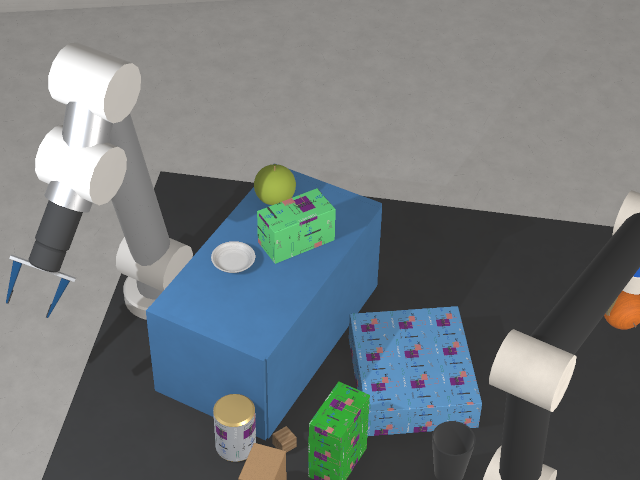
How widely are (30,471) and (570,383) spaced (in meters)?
1.61

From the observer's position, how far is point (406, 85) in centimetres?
470.9

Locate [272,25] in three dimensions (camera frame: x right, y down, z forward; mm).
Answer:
(-178, -804, 4961)

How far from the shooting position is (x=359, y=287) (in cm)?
260.9

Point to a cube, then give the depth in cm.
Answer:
(284, 439), 239.2 cm

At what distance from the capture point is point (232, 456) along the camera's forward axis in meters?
2.38

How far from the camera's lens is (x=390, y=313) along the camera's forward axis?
8.406 ft

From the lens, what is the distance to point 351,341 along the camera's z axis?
256.1cm

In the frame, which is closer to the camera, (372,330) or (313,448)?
(313,448)

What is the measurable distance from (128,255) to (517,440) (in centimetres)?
90.3

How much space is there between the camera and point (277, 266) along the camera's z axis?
7.997 feet

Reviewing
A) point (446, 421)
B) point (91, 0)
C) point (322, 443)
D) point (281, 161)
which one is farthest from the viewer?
point (91, 0)

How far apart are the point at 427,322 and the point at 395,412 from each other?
0.739 ft

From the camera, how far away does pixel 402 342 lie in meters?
2.51

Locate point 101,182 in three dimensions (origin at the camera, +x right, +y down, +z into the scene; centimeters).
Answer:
(-36.1, -9.5, 218.7)

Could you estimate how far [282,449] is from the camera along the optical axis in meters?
2.39

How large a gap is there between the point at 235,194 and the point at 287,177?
1.352 ft
